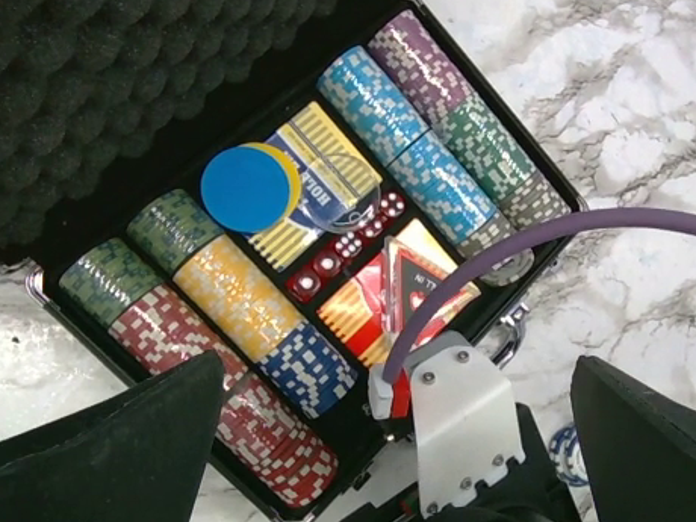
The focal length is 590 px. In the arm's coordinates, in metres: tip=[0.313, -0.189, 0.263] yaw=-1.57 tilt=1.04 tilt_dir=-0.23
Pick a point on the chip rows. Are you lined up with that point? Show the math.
Chip rows: pixel (259, 342)
Spot straight below the gripper: (284, 370)
Offset right in the picture ~ -0.015 m
Offset up in the picture ~ 0.016 m
Picture right, in the arm's axes = (cos(yaw), sin(yaw)) = (cos(-1.57), sin(-1.57)) = (0.001, -1.000)
Picture up, in the arm's axes = (-sin(yaw), cos(yaw)) = (1.000, 0.001)
Move = offset right * picture right + offset up * picture up = -0.015 * (0.001, -1.000) + 0.016 * (1.000, 0.001) = (0.016, 0.015) m
New position = tip + move = (0.313, -0.189) + (0.016, 0.015) = (0.329, -0.174) m
Distance to move = sqrt(0.016**2 + 0.015**2) = 0.022 m
Lined up (within 0.02 m)? 0.022 >= 0.02, so no
